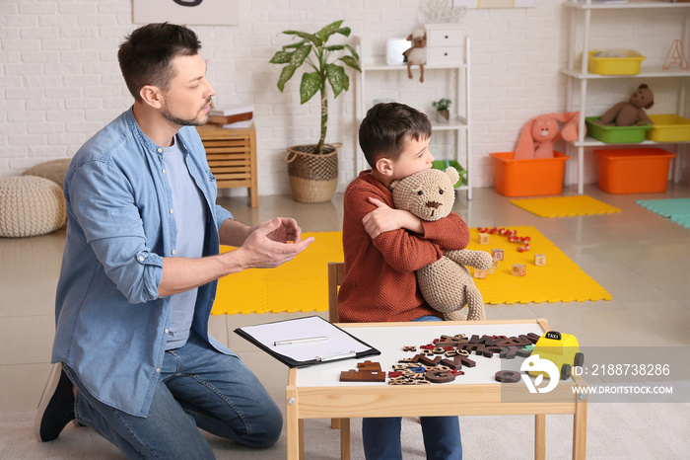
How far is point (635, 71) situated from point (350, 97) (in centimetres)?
174

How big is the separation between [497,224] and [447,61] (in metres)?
1.10

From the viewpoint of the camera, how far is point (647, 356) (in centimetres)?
277

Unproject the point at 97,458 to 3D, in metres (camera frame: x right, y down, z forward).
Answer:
(-0.67, 0.62, 2.20)

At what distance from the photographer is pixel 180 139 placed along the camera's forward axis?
2.09 m

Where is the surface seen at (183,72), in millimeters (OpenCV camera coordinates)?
(-379, -369, 1911)

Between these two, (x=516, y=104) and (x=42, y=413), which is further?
(x=516, y=104)

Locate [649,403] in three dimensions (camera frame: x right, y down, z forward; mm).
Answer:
(911, 518, 2436)

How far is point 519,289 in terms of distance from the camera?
3447 mm

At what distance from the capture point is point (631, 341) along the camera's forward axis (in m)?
2.91

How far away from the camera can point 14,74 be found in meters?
4.85

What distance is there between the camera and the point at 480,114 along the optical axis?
5273 millimetres

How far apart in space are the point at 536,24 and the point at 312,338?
3.97 m

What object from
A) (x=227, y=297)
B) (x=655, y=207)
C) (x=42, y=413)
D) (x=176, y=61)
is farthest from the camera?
(x=655, y=207)

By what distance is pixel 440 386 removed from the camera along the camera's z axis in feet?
4.88

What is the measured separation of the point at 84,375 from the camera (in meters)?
1.94

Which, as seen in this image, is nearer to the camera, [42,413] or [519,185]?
[42,413]

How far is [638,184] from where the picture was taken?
512 centimetres

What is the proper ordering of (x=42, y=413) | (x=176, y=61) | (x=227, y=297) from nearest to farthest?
(x=176, y=61) < (x=42, y=413) < (x=227, y=297)

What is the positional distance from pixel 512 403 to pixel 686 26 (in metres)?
4.47

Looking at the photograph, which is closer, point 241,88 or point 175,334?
point 175,334

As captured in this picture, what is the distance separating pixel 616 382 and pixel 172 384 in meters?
1.41

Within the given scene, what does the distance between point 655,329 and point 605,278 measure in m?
0.58
